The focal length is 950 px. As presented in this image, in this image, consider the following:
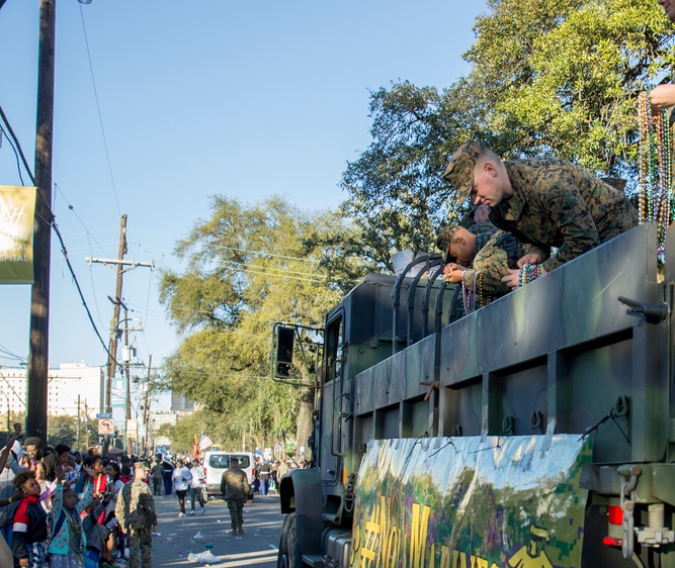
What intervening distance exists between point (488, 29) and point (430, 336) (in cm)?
1750

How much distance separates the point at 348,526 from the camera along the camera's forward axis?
7763 millimetres

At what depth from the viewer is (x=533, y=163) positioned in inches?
191

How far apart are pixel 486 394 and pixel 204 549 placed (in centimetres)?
1693

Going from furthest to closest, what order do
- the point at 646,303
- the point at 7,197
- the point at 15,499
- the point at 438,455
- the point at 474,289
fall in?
the point at 7,197 → the point at 15,499 → the point at 474,289 → the point at 438,455 → the point at 646,303

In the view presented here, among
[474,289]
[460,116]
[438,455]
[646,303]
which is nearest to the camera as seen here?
[646,303]

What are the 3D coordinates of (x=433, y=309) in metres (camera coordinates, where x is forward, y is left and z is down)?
(8.14, -0.82, 0.22)

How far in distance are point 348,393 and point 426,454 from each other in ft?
9.85

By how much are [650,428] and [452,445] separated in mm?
1660

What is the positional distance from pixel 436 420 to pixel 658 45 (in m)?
12.7

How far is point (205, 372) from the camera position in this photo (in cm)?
4661

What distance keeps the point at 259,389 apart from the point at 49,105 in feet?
109

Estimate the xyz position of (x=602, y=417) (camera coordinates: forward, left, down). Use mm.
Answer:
(3364, -936, 474)

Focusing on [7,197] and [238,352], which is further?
[238,352]

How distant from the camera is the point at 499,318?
173 inches

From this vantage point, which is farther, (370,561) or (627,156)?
(627,156)

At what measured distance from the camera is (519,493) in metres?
3.57

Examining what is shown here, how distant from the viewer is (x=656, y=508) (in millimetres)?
2949

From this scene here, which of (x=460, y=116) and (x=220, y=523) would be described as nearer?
(x=460, y=116)

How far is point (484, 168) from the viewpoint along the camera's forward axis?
15.5ft

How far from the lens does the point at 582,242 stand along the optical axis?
4.56 m

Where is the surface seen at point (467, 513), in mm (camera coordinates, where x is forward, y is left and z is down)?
(4093, -559, 993)

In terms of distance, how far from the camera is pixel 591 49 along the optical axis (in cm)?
1633
